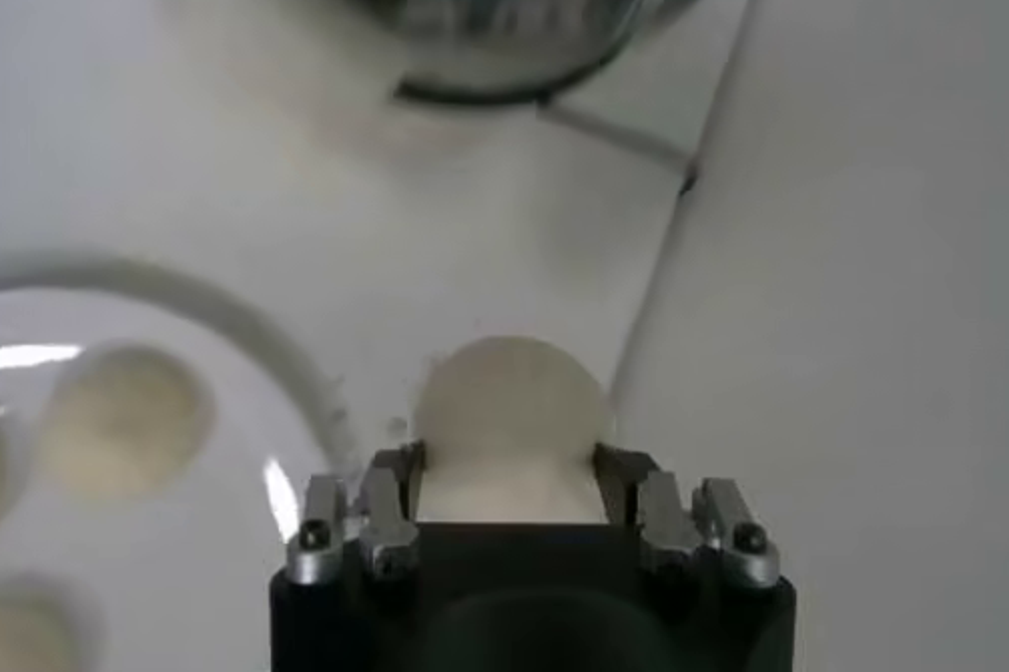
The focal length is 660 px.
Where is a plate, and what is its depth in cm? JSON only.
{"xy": [161, 562], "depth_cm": 41.7}
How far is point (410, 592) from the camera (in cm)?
14.0
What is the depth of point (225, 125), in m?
0.456
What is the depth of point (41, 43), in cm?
41.3
